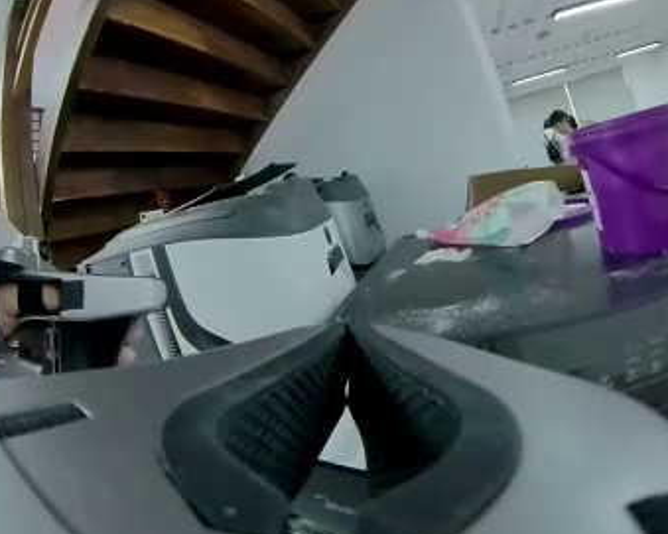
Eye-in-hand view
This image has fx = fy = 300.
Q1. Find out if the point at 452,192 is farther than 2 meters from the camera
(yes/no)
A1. no

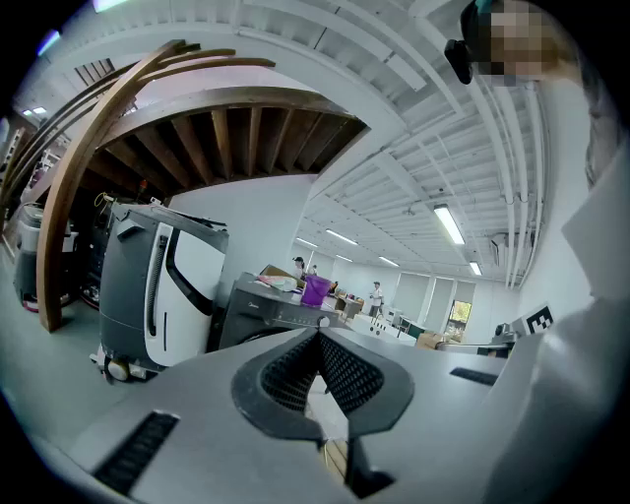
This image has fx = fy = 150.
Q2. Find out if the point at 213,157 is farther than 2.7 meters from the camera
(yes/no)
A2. no

